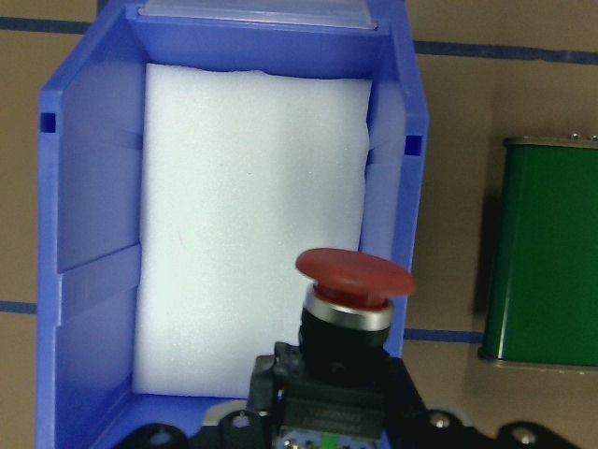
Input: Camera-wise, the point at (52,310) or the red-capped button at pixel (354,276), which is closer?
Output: The red-capped button at pixel (354,276)
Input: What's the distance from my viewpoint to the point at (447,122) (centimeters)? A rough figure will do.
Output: ~36 cm
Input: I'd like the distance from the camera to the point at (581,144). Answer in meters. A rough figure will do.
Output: ~0.29 m
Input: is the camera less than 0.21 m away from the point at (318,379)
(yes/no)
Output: Yes
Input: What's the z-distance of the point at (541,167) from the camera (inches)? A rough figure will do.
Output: ~12 in
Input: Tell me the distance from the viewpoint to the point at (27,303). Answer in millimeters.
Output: ~373 mm
